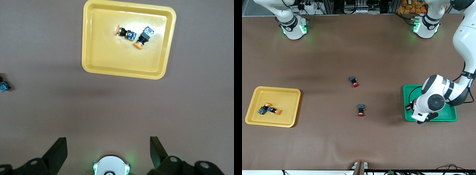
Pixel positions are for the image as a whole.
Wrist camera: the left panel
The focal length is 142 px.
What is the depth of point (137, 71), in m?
0.578
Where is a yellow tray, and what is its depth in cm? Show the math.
Position in the image: (91, 44)
Endpoints: (82, 34), (170, 44)
Size in pixels = √((170 − 82)² + (44 − 34)²) = 89 px
Actual size ≈ 33.1 cm
Depth = focal length × actual size ÷ size in pixels = 142 × 33.1 ÷ 89 = 52.8 cm
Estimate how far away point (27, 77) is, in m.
0.611
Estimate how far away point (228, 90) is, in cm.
59.0
